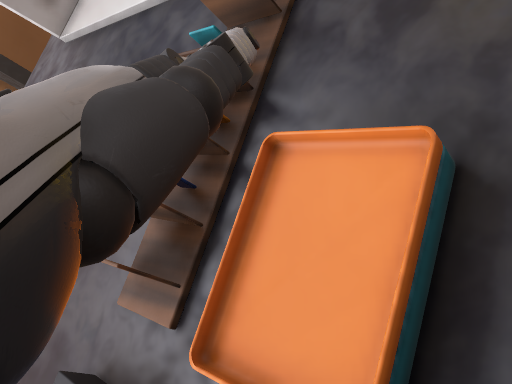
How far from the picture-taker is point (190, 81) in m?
0.112

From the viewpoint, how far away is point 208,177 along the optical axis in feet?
1.214

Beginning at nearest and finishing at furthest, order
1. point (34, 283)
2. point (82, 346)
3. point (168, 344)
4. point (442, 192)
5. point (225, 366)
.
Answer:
point (34, 283) < point (442, 192) < point (225, 366) < point (168, 344) < point (82, 346)

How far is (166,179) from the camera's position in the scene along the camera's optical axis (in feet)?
0.318

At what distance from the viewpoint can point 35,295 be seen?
0.065m

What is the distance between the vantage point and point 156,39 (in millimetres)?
574

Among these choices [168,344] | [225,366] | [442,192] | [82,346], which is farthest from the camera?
[82,346]

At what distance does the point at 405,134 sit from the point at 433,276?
0.077m

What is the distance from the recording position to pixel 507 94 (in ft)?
0.798

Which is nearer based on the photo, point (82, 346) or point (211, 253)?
point (211, 253)

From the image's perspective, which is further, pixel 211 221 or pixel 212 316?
pixel 211 221

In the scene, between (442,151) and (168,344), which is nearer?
(442,151)

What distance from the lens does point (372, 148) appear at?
0.254m

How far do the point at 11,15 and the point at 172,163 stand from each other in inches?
93.81

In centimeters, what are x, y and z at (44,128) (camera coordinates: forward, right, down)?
(7.8, -3.8, -1.2)

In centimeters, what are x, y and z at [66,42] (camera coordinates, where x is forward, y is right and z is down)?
(82.9, -36.5, -28.8)

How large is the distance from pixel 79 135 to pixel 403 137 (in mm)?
193

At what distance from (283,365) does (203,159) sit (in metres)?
0.205

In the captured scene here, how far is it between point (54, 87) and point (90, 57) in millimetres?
684

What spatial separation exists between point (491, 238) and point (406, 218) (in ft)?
0.140

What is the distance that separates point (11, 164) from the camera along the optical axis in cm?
6.7

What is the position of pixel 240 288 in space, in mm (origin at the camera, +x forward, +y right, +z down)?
(274, -10, 61)

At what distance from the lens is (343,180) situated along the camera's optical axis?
25.8 centimetres
